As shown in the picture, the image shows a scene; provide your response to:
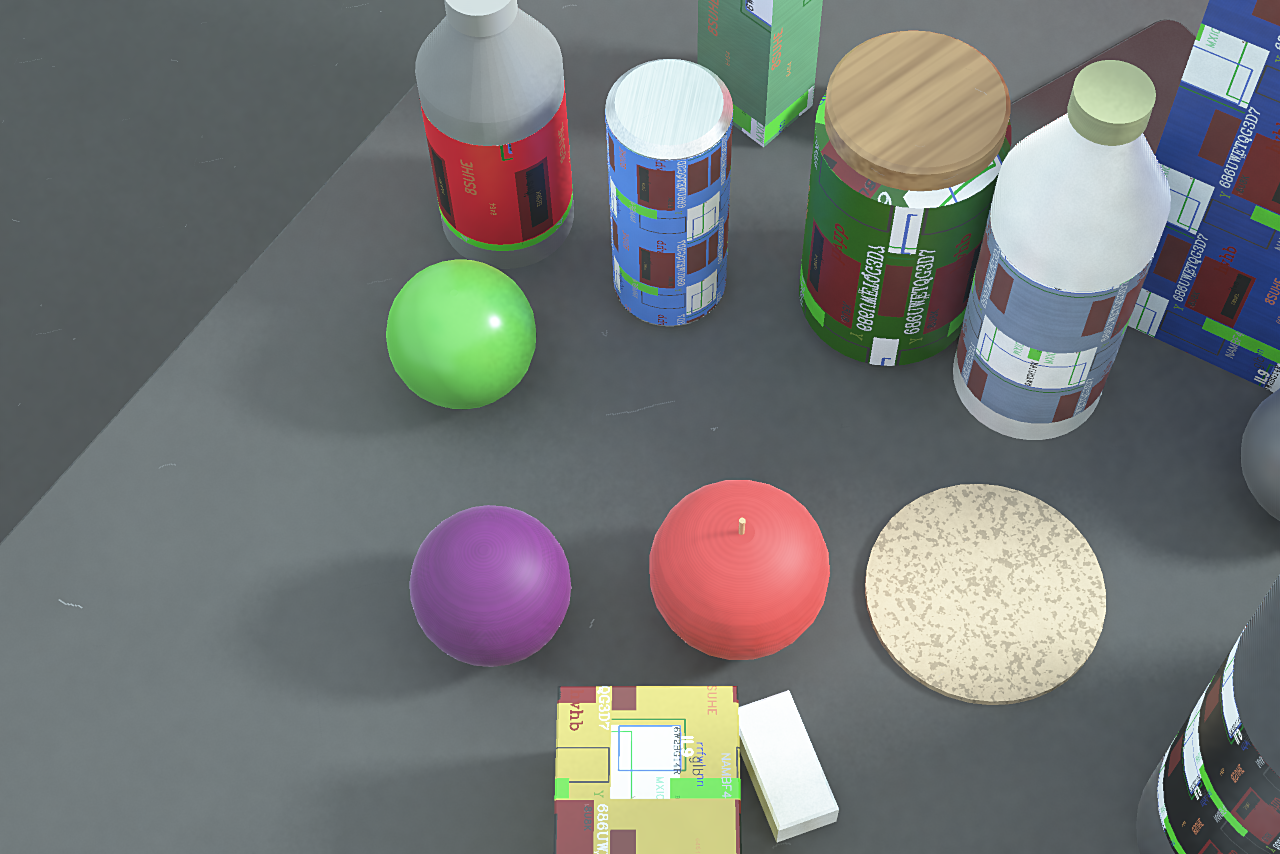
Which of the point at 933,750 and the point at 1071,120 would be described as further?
the point at 933,750

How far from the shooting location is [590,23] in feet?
3.248

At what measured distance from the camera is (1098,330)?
789 millimetres

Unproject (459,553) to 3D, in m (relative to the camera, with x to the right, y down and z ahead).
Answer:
(-0.072, 0.051, 0.768)

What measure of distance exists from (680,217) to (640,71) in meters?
0.064

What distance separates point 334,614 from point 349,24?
1.084 meters

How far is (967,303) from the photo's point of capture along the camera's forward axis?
0.844 metres

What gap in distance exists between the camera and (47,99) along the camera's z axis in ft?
5.776

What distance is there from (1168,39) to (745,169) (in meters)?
0.227

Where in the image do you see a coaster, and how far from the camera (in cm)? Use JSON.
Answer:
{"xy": [985, 594], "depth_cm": 82.2}

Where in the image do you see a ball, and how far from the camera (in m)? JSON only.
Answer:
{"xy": [490, 585], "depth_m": 0.763}

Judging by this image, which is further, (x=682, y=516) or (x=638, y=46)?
(x=638, y=46)

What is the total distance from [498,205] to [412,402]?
9.8 centimetres

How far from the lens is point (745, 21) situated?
0.884 m

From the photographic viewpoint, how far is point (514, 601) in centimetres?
76.5

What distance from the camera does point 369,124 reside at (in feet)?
5.709

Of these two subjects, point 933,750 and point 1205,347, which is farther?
point 1205,347

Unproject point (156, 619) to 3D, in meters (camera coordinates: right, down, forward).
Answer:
(-0.208, 0.083, 0.827)

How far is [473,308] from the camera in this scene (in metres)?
0.826
